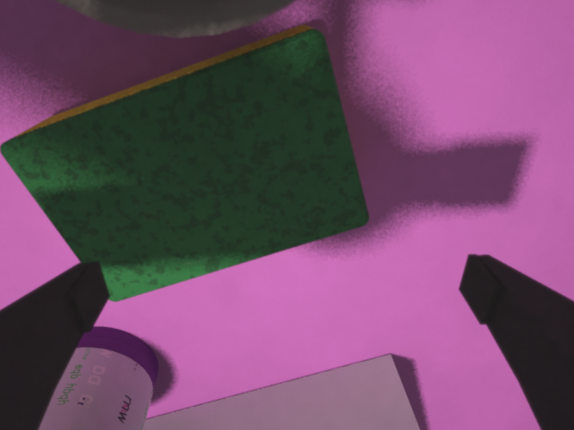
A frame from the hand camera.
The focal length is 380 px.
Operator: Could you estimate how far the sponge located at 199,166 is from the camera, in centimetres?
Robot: 13.3cm.
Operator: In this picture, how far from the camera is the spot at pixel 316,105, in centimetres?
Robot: 12.6cm.
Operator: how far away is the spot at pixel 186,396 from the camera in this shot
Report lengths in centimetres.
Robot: 24.3cm.
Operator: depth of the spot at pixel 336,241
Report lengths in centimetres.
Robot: 19.4cm.
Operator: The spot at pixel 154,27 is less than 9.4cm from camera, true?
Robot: Yep.
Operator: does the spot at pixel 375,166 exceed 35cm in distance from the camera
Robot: Nope.
